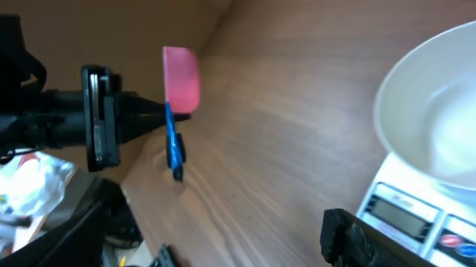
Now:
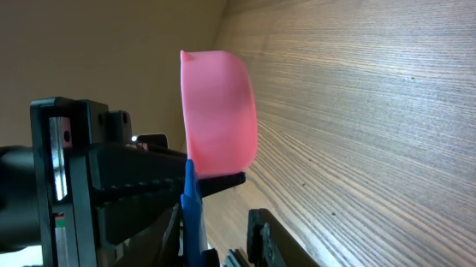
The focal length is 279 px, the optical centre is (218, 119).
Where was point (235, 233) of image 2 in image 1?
[170, 231]
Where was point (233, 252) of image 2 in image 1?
[166, 246]
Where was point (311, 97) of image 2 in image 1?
[251, 132]
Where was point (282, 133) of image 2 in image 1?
[225, 156]
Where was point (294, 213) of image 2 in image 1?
[221, 217]
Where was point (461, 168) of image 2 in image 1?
[327, 191]
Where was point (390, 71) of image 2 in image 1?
[303, 124]
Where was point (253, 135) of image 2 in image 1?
moved
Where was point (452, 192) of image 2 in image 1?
[320, 205]
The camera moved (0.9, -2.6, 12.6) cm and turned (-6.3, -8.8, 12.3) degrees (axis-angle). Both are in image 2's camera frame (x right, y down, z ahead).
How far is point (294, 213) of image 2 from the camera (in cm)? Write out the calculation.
Match in image 1: (221, 217)
Lens distortion: small
With the camera's turn undone = (221, 217) rotated by (6.3, 8.8, -12.3) degrees = (281, 178)
Parallax in y = 178 - 213 = -35 px
Pixels from centre = 178 - 119 = 59 px
Depth = (focal length × move down - pixels from centre × move ahead) / parallax = (279 × (-2.6) - 59 × 12.6) / (-35) = (-725.4 - 743.4) / (-35) = -1468.8 / (-35) = 42.0 cm
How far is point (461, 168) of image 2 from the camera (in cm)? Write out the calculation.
Match in image 1: (327, 191)
Lens distortion: small
With the camera's turn undone = (327, 191) rotated by (6.3, 8.8, -12.3) degrees = (388, 133)
Parallax in x = 388 - 461 = -73 px
Pixels from centre = 388 - 218 = 170 px
Depth = (focal length × move right - pixels from centre × move ahead) / parallax = (279 × 0.9 - 170 × 12.6) / (-73) = (251.1 - 2142) / (-73) = -1890.9 / (-73) = 25.9 cm
